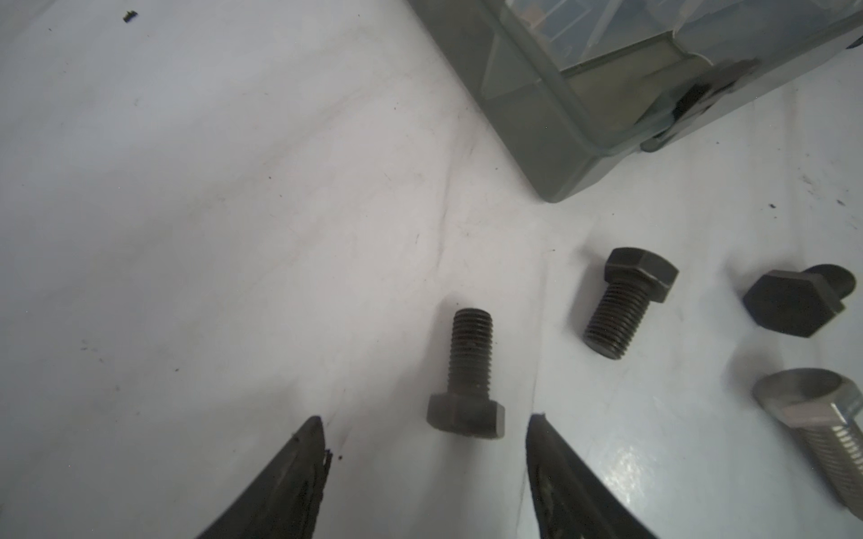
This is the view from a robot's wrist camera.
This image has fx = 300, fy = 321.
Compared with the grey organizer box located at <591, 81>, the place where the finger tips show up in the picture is lower.
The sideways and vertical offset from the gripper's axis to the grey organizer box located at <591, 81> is 93 millimeters to the right and 96 millimeters up.
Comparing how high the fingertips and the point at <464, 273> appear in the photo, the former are lower.
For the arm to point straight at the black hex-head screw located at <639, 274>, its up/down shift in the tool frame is 33 millimeters up.
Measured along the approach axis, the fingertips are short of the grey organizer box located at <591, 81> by 134 millimeters.
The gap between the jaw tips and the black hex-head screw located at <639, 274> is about 94 millimeters.
